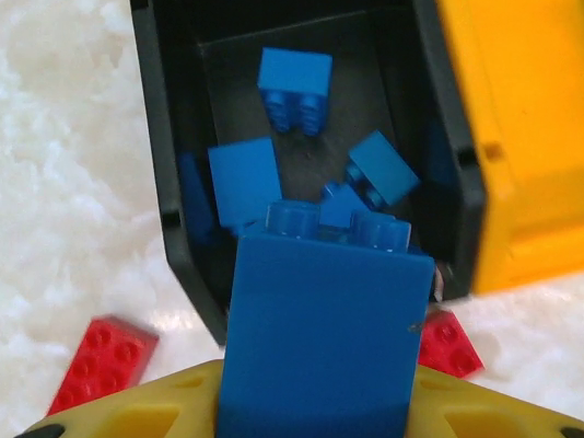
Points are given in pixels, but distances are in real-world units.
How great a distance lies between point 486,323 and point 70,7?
0.30m

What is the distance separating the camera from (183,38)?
215 mm

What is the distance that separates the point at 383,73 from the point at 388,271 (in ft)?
0.64

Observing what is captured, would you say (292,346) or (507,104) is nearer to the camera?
(292,346)

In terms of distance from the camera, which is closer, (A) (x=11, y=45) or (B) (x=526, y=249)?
(B) (x=526, y=249)

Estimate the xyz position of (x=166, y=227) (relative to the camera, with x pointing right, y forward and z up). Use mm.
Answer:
(-47, 162, -3)

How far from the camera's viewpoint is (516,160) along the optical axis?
0.752 ft

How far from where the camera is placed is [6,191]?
253 mm

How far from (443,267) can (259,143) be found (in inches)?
4.03

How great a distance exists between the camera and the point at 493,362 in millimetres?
220

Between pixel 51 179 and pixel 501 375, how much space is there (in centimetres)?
27.1

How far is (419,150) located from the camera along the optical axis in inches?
7.81

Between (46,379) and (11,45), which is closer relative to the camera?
(46,379)

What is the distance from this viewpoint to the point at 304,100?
199mm

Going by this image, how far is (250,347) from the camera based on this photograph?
0.07 meters

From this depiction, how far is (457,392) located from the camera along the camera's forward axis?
0.243ft

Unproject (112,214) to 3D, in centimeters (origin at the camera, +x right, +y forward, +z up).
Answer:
(-10.2, 24.7, 0.3)

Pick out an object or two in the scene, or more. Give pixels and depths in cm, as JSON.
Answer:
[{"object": "black bin", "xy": [158, 153], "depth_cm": 16.6}, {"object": "blue brick", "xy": [319, 343], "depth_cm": 7.2}]
